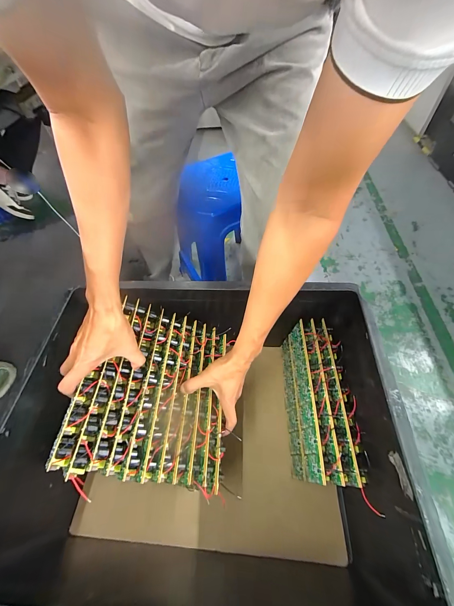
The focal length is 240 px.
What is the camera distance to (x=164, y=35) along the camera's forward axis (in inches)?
13.86

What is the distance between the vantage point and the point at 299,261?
0.943 feet

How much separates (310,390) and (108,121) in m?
0.48

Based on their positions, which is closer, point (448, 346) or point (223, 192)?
point (223, 192)

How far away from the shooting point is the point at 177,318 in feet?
1.57

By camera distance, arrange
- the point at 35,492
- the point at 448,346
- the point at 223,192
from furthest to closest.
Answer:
the point at 448,346 → the point at 223,192 → the point at 35,492

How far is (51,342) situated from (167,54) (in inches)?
19.07

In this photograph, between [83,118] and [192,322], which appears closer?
[83,118]

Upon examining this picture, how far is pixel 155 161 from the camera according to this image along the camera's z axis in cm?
53.0

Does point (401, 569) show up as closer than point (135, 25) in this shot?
Yes

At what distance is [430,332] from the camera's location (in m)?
0.88

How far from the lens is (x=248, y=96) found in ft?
1.28

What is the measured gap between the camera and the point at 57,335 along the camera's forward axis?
41.2 cm

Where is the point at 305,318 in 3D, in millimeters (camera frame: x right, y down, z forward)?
(166, 33, 508)

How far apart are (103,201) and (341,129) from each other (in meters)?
0.27

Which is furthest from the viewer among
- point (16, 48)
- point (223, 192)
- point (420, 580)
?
point (223, 192)

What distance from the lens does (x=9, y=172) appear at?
4.811 ft

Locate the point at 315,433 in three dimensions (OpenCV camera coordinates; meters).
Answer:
(0.141, 0.207, 0.385)

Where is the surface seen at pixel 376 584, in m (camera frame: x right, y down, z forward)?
(0.199, 0.374, 0.322)

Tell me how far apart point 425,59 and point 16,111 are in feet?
4.60

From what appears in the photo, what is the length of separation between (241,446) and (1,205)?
1.85 metres

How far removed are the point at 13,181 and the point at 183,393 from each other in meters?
1.86

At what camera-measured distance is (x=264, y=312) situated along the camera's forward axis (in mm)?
342
